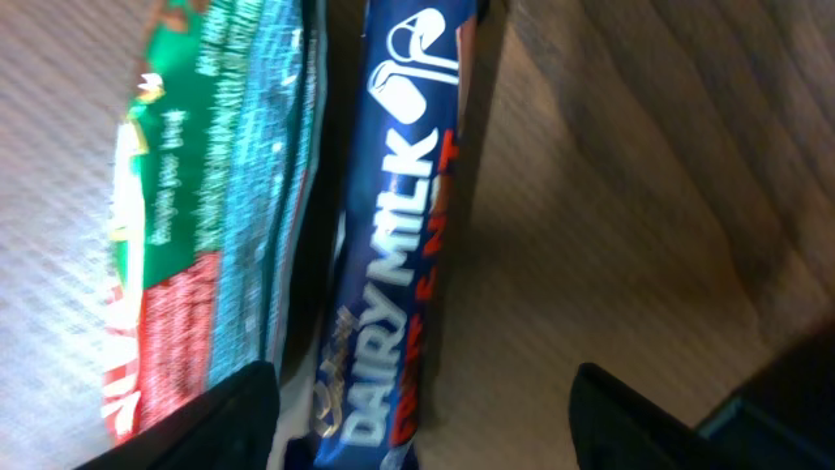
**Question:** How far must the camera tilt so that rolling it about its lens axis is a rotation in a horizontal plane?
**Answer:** 12 deg

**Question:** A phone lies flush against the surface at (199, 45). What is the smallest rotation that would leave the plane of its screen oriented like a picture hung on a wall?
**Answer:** 74 deg

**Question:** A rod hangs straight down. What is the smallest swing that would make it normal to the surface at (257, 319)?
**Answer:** 40 deg

